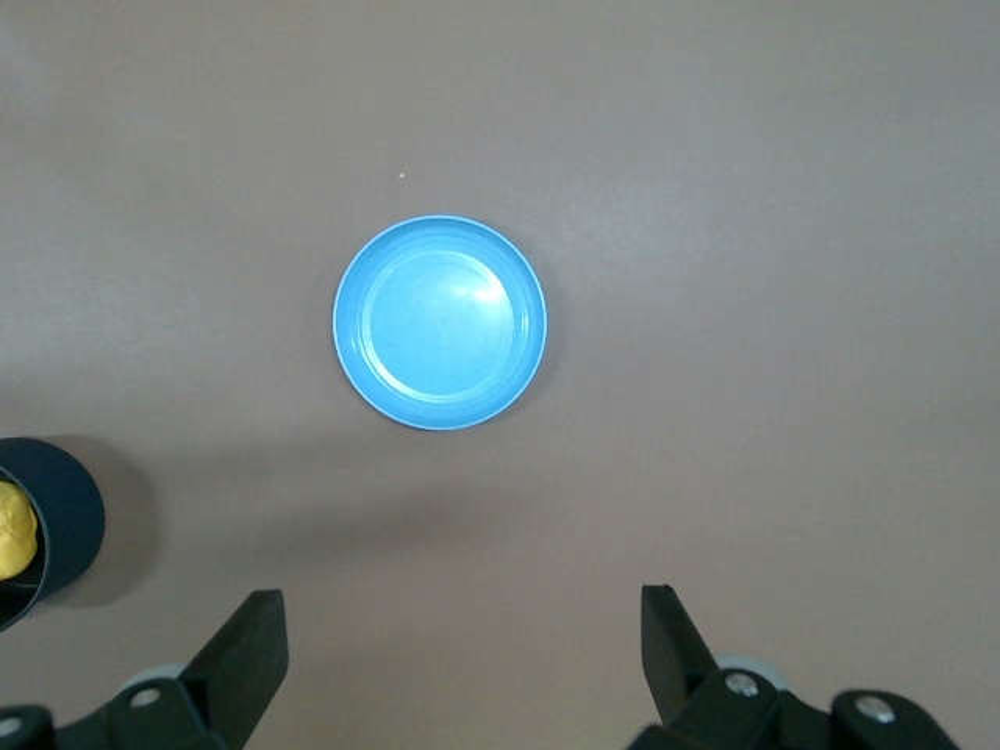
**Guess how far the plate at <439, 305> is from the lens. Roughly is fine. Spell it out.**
Fifty-seven centimetres.

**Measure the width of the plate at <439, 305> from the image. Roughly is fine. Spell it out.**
Twenty centimetres.

